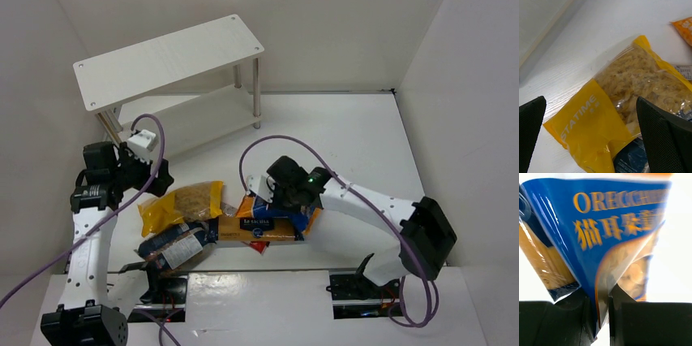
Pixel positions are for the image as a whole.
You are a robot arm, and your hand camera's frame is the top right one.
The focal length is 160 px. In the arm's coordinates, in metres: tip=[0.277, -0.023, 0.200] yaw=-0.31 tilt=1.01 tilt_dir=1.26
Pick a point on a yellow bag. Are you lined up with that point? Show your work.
Yellow bag: pixel (588, 131)
Where the gripper would land if lowered vertically: (592, 100)
Offset right in the image ≈ -0.005 m
Offset up in the image ≈ -0.048 m
Image right, in the arm's axes = (cos(yaw), sin(yaw)) = (cos(-0.31), sin(-0.31)) = (0.952, -0.305)
Image up, in the arm's axes = (-sin(yaw), cos(yaw)) = (0.305, 0.952)
Move = offset right * image right + offset up * image up = -0.005 * (0.952, -0.305) + (-0.048) * (0.305, 0.952) = (-0.019, -0.044) m
Target = tip + move = (0.277, -0.023) + (-0.019, -0.044) = (0.258, -0.067) m
Distance to move = sqrt((-0.019)^2 + (-0.044)^2) = 0.048 m
Lined up (within 0.02 m)? 0.048 >= 0.02, so no
